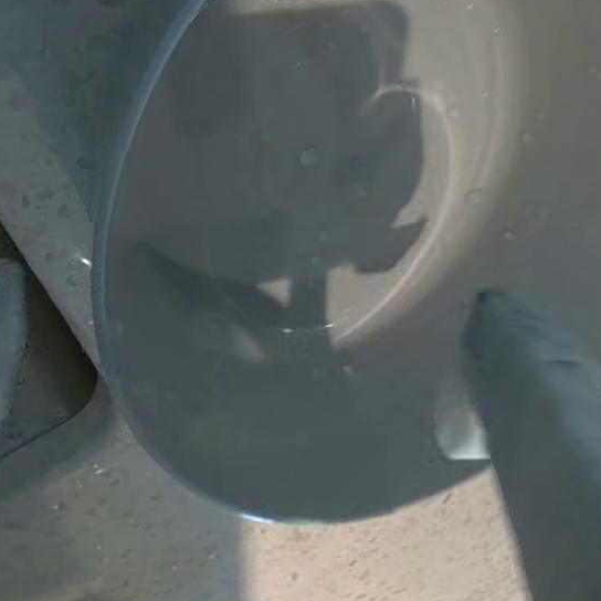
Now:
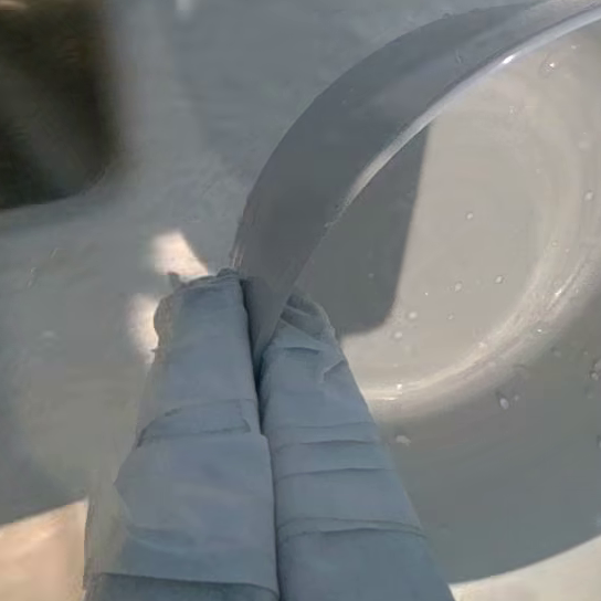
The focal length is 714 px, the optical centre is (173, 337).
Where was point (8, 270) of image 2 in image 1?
[27, 507]
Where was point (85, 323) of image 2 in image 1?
[123, 521]
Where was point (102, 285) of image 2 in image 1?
[128, 484]
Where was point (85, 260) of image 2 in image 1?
[102, 470]
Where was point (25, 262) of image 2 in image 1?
[42, 494]
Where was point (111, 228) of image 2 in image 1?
[118, 433]
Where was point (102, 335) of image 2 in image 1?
[145, 524]
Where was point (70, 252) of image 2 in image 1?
[83, 469]
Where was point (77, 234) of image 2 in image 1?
[85, 452]
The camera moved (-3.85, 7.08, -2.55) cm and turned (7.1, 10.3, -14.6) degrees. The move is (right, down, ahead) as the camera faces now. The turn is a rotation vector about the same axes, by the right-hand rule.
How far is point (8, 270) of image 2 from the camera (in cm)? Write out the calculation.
Same point in image 1: (27, 507)
Lens distortion: small
With the camera's turn undone = (27, 507) rotated by (-7.1, -10.3, 14.6) degrees = (-175, 552)
Disparity in y = 552 - 270 = 282 px
Pixels from centre = 552 - 337 = 215 px
Depth = (focal length * move down - pixels from centre * move ahead) / disparity = (714 * 7.08 - 215 * (-2.55)) / 282 = (5055.12 - (-548.25)) / 282 = 5603.37 / 282 = 19.9 cm
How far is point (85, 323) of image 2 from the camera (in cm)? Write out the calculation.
Same point in image 1: (123, 521)
Lens distortion: small
With the camera's turn undone = (123, 521) rotated by (-7.1, -10.3, 14.6) degrees = (-73, 589)
Disparity in y = 589 - 323 = 266 px
Pixels from centre = 589 - 337 = 252 px
Depth = (focal length * move down - pixels from centre * move ahead) / disparity = (714 * 7.08 - 252 * (-2.55)) / 266 = (5055.12 - (-642.6)) / 266 = 5697.72 / 266 = 21.4 cm
